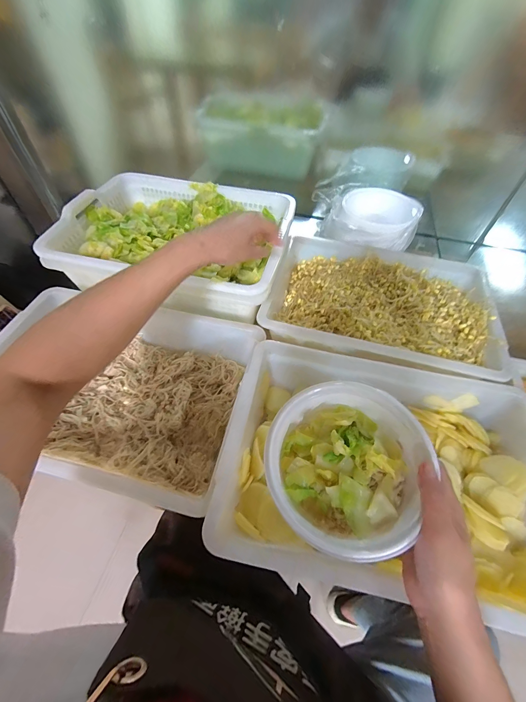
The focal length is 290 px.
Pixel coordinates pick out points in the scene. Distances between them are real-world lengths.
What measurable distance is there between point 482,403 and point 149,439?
493mm

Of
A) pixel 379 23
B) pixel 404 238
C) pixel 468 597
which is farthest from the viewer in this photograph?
pixel 379 23

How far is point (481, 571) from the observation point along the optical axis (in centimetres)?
30.9

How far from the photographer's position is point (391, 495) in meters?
0.28

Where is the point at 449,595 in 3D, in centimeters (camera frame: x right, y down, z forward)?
(14.2, 18.6, 21.8)

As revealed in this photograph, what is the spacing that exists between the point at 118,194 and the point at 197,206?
189mm

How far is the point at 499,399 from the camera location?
41.6cm

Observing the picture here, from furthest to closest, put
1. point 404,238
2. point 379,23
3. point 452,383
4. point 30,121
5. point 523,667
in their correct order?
point 30,121 > point 379,23 > point 523,667 > point 404,238 > point 452,383

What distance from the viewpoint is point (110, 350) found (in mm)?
296

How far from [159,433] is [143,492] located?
0.347ft

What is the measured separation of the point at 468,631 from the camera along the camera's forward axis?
0.689 ft

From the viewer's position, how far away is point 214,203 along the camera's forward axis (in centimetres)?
59.3

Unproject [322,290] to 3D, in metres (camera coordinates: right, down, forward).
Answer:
(0.119, -0.121, 0.573)

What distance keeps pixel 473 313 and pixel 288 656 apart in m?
0.55

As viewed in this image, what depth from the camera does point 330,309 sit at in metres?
0.54

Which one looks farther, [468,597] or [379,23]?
[379,23]

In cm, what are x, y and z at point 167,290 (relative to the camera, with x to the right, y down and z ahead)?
(-10.5, -6.6, 31.7)

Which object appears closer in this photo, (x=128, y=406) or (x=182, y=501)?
(x=182, y=501)

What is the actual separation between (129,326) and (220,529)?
0.24m

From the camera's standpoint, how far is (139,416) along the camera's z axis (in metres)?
0.43

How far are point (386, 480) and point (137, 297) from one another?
0.31 metres

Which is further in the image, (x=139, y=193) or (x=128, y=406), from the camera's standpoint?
(x=139, y=193)

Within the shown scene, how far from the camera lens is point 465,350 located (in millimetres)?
466
